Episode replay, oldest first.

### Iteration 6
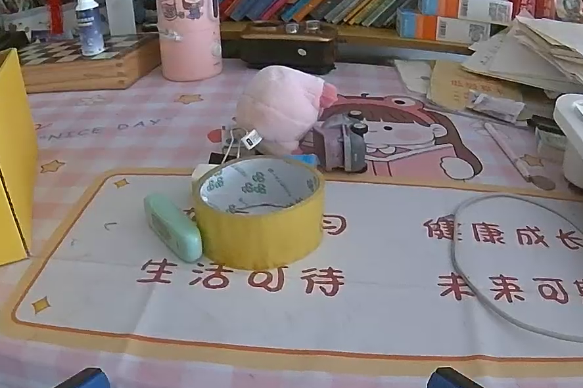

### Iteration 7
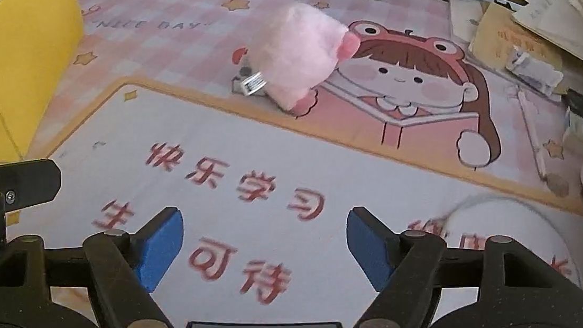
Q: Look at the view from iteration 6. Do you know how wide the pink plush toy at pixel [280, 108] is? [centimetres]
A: Approximately 6.8 centimetres.
